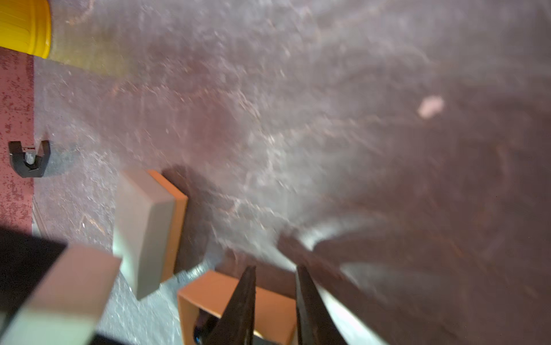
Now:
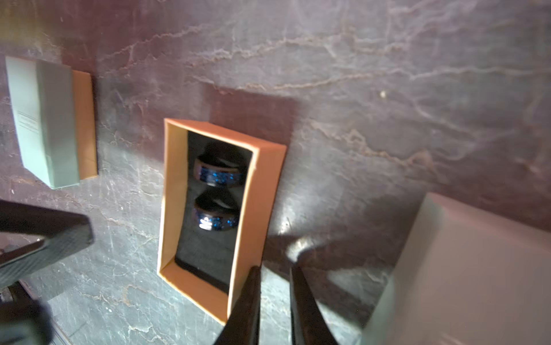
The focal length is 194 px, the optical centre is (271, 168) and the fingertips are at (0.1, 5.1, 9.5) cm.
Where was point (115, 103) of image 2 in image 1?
[207, 232]
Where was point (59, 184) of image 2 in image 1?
[141, 296]
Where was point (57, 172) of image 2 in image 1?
[143, 285]
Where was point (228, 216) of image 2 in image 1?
out of view
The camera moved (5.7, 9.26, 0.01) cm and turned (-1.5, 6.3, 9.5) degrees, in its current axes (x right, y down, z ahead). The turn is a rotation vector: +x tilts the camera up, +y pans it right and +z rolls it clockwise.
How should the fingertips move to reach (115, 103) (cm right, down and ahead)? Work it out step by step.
Match in image 1: (207, 232)
Lens distortion: small
With the camera's turn undone = (207, 232) rotated by (1.5, -6.3, -9.5) degrees = (195, 241)
Shift in y = 241 - 103 = 138 px
Pixels from centre = 241 - 168 = 73 px
Depth = (focal length * move down - pixels from centre * move ahead) / shift = (194 * 9.26 - 73 * 0.01) / 138 = (1796.44 - 0.73) / 138 = 1795.71 / 138 = 13.0 cm
Right of the camera ≈ -10.5 cm
Down from the camera ≈ -4.1 cm
Offset = (right, down, depth) - fingertips = (-10.5, -4.1, 13.0) - (0.1, 5.1, 9.5) = (-10.6, -9.2, 3.5) cm
Would the fingertips close on that exact spot? no
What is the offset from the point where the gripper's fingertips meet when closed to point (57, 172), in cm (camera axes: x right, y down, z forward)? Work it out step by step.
Match in image 1: (143, 285)
Lens distortion: small
With the camera's turn undone = (143, 285) rotated by (1.5, -6.3, -9.5) degrees = (135, 309)
Shift in y = 309 - 172 = 137 px
Pixels from centre = 309 - 168 = 141 px
Depth = (focal length * move down - pixels from centre * move ahead) / shift = (194 * 9.26 - 141 * 0.01) / 137 = (1796.44 - 1.41) / 137 = 1795.03 / 137 = 13.1 cm
Right of the camera = (x - centre x) * depth / focal length = (57 - 271) * 13.1 / 194 = -14.5 cm
Down from the camera = (y - centre y) * depth / focal length = (172 - 168) * 13.1 / 194 = 0.3 cm
Offset = (right, down, depth) - fingertips = (-14.5, 0.3, 13.1) - (0.1, 5.1, 9.5) = (-14.6, -4.8, 3.6) cm
Would the fingertips close on that exact spot? no
